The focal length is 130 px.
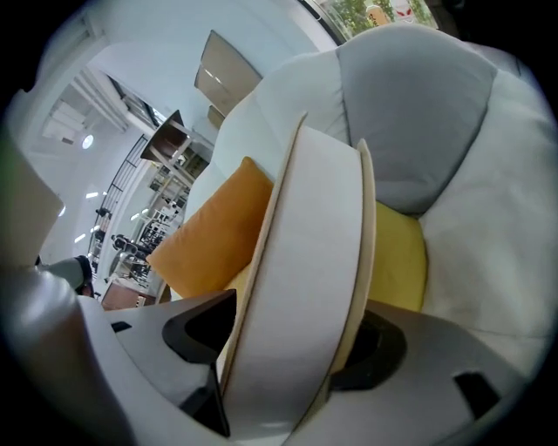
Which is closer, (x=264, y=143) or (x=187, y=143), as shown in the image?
(x=264, y=143)

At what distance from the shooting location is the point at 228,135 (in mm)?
337

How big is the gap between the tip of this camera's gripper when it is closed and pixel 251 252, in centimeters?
17.3

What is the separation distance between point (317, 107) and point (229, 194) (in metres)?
0.246

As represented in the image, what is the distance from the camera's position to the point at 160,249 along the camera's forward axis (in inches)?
9.63

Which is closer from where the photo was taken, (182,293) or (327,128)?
(327,128)

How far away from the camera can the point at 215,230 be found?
253 millimetres

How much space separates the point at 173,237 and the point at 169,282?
4.25 inches

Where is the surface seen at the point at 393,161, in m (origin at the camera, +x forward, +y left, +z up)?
(0.139, -0.159, 0.089)

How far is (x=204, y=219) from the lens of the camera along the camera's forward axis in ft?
0.847

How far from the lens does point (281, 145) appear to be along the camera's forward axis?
0.269 m

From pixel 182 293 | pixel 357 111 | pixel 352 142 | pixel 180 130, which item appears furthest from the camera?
pixel 180 130

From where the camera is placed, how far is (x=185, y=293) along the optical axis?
24.5 cm

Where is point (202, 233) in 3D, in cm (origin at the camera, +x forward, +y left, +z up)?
(25.1, 15.9, -1.5)

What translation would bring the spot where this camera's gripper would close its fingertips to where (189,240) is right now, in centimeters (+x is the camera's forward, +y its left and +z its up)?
(14.1, 18.3, 2.1)

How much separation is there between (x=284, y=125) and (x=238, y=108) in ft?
0.653

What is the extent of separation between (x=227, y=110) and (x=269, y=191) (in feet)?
3.732

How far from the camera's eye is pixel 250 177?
27.9cm

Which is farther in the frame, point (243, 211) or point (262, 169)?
point (262, 169)

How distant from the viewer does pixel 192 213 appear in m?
0.413

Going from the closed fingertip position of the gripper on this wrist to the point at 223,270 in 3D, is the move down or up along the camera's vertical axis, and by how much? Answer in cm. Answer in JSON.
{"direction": "down", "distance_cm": 4.2}

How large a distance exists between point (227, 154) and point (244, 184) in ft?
0.544

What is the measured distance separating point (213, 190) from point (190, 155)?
2212 mm

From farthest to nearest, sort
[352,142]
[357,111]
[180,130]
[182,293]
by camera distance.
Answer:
[180,130], [182,293], [352,142], [357,111]

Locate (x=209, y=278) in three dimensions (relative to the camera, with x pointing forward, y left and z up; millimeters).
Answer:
(253, 149, -113)

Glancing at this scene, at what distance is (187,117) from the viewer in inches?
48.68

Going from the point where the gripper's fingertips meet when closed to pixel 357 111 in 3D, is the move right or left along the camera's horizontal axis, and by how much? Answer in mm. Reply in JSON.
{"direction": "right", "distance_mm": 127}
